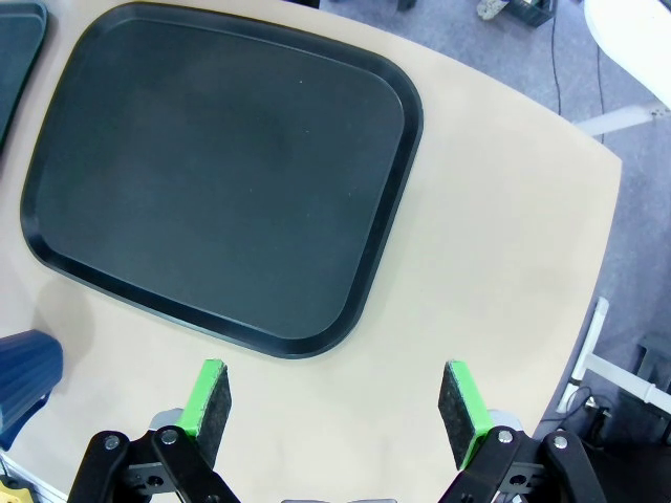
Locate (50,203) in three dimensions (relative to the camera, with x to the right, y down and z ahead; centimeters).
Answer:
(-27.7, -5.7, 29.0)

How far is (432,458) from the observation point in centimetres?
34.6

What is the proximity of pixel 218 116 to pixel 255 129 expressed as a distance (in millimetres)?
35

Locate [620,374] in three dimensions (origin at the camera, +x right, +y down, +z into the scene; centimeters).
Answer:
(105.2, 41.6, 107.7)

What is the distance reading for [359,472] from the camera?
1.120 feet

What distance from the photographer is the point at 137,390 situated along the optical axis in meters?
0.32

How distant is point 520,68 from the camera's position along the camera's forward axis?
1.20m

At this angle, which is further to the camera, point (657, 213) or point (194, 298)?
point (657, 213)

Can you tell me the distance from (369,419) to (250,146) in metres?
0.27

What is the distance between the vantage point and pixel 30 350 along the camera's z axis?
0.26 meters

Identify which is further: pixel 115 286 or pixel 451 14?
pixel 451 14

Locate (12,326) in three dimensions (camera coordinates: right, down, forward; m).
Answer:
(-0.356, 0.070, 0.300)

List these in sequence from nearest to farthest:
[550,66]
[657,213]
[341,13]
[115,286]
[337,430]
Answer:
[115,286]
[337,430]
[341,13]
[550,66]
[657,213]

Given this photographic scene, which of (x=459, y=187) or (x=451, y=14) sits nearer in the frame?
(x=459, y=187)

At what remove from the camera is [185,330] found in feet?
1.03

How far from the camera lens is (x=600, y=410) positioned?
1300 mm

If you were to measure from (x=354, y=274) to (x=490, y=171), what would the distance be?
0.16m

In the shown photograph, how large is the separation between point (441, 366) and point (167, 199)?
0.948 feet

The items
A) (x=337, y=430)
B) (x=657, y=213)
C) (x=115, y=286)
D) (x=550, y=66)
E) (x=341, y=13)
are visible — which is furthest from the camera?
(x=657, y=213)

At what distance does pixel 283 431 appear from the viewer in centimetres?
33.1

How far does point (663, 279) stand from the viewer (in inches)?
53.73

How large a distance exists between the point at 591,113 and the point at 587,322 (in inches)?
34.78

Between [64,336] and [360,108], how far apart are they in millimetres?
359
